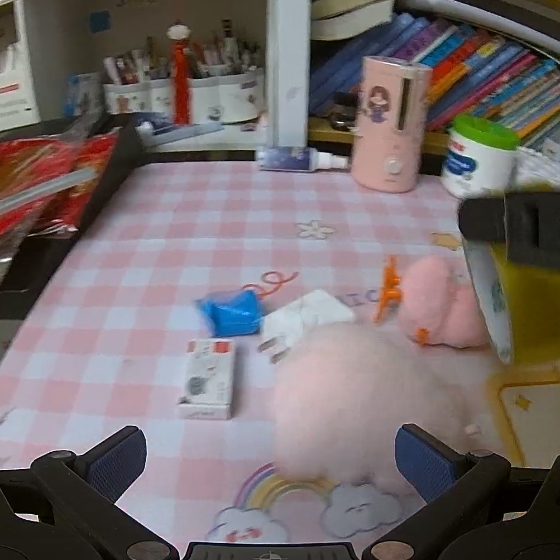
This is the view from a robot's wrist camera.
(1) In this frame rotated by 180 degrees, is the green-lidded jar to the left or right of the crumpled blue wrapper?
Solution: left
(2) Which direction word would guide someone correctly about where the green-lidded jar is relative to the pink cylinder at [391, 123], right or left?
Solution: right
(3) After setting the jaws for the crumpled blue wrapper and then reaching for the pink cylinder at [391, 123], is the jaw gap too wide or too narrow?
Solution: too narrow
(4) If a loop walks image rows from top to bottom, which of the crumpled blue wrapper or the green-lidded jar does it hit first?
Solution: the green-lidded jar
(5) Is this statement true or false: the pink cylinder at [391, 123] is larger than the small white carton at [209, 379] in real life?
Solution: true
(6) Pulling a string tight with the crumpled blue wrapper as the anchor and the pink cylinder at [391, 123] as the far end, which way does it stretch in the image, right or left?
Solution: right
